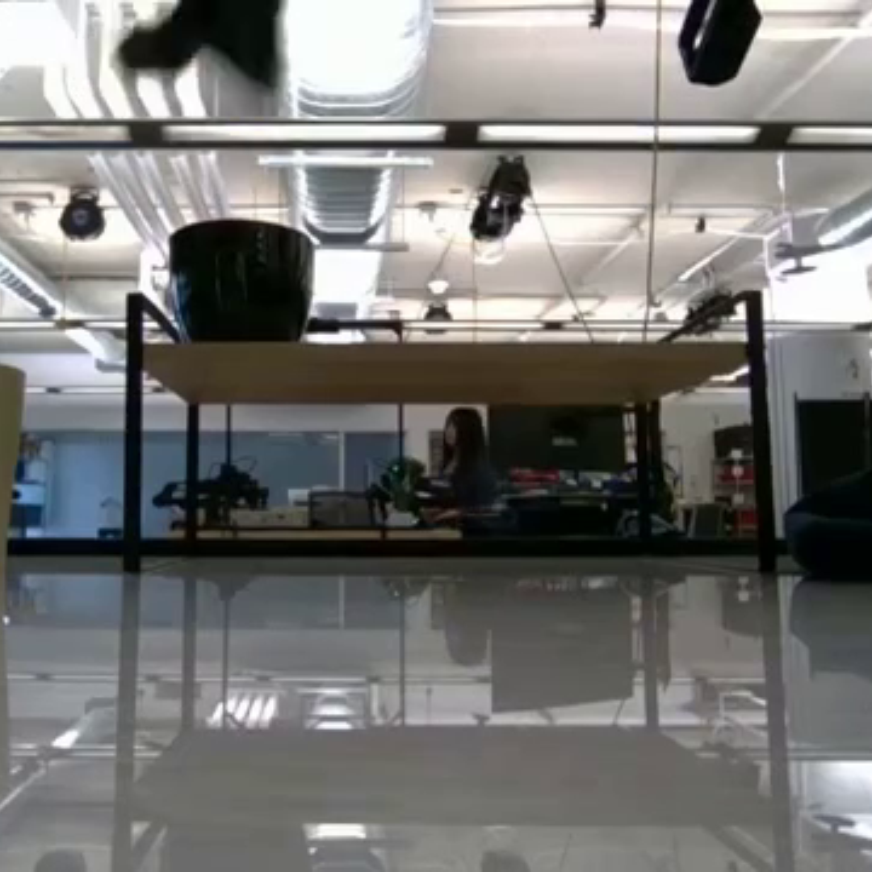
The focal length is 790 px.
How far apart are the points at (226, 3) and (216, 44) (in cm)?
4.6
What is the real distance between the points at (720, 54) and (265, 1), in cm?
30.1
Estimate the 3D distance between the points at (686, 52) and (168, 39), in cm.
30.5
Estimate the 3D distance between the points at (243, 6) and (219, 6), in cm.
1.7
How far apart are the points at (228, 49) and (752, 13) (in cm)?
33.3
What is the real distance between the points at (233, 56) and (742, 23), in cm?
33.0
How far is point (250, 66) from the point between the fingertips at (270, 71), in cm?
2.3
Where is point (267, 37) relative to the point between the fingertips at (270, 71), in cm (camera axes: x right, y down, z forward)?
0.0, -1.7, -1.8
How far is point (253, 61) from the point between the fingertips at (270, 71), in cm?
2.9
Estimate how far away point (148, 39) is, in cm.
48.2
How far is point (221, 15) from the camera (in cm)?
51.9
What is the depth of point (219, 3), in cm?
51.5
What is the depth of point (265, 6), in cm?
55.5
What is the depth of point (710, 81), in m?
0.45
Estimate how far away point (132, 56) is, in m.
0.50
